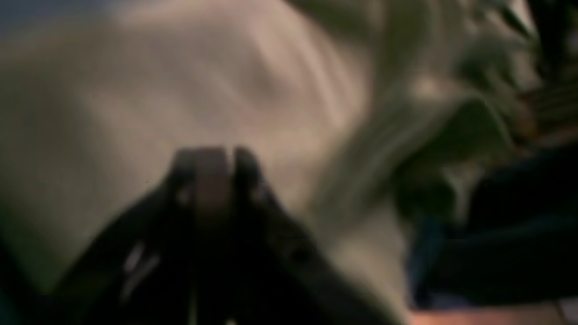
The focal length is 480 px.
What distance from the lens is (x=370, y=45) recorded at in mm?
254

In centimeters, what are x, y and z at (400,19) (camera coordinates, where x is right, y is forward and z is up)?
(5.4, 26.2, 7.0)

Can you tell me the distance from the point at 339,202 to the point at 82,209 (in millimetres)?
121

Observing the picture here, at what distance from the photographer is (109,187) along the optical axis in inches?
5.36

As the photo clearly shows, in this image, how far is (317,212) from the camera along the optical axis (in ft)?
0.674

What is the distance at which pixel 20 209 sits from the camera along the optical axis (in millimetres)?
118

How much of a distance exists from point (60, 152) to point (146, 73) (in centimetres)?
4.3

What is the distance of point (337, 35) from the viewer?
9.55 inches

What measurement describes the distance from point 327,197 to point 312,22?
0.271 feet

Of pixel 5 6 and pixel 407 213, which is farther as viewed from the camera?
pixel 407 213

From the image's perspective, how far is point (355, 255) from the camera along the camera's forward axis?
221 mm

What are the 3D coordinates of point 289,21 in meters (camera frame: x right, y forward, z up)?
(-0.001, 0.222, 0.061)

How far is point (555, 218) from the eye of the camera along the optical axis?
82.8 centimetres

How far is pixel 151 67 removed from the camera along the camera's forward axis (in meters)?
0.161

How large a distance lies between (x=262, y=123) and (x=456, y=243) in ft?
2.727

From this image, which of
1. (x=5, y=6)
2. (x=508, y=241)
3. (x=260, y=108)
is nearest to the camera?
(x=5, y=6)

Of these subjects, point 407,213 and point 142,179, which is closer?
point 142,179

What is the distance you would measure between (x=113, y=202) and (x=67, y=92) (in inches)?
1.38

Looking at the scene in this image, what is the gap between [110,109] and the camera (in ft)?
0.473

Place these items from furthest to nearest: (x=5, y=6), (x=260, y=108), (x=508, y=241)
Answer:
(x=508, y=241) > (x=260, y=108) > (x=5, y=6)

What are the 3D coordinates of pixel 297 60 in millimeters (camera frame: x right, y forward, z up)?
(3, 219, 44)

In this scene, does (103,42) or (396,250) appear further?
(396,250)

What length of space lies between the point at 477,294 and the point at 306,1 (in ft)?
2.693
